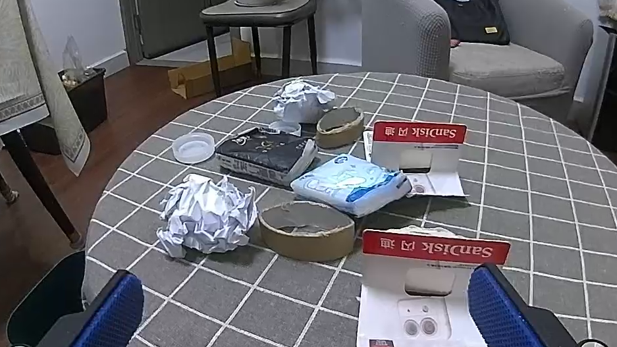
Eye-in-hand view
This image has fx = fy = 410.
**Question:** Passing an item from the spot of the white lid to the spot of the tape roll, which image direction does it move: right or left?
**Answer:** Right

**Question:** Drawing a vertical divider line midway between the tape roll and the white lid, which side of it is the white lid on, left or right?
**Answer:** Left

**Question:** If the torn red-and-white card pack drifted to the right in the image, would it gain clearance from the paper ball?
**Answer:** Yes

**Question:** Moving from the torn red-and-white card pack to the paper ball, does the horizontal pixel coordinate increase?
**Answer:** No

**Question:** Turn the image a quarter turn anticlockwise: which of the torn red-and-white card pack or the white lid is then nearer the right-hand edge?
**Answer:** The torn red-and-white card pack

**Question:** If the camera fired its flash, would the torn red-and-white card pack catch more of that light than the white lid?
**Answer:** Yes

